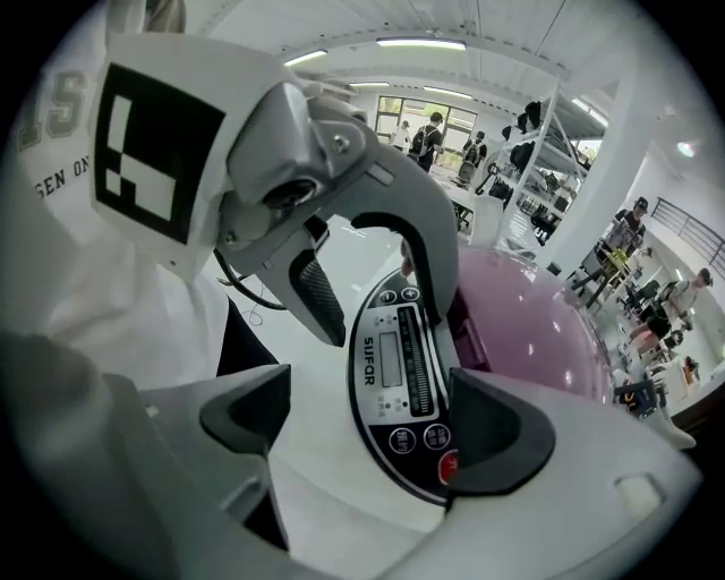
> Give me the range from the camera to the surface at x=299, y=199. (Unit: inches)
2.7 inches
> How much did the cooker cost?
The photo can't tell
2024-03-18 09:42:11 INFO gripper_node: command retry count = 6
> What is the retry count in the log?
6 retries
> Less than 2 inches from the camera: is that where the panel at x=406, y=374 is?
Nope
> Could you check which is nearer to the camera, the surface at x=372, y=383 or the surface at x=320, y=330?
The surface at x=372, y=383
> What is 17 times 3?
It's 51
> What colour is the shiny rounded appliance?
Pinkish purple
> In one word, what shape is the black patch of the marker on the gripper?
Square
> Estimate the distance from the camera to the surface at x=281, y=374. (Unit: inches)
2.4 inches
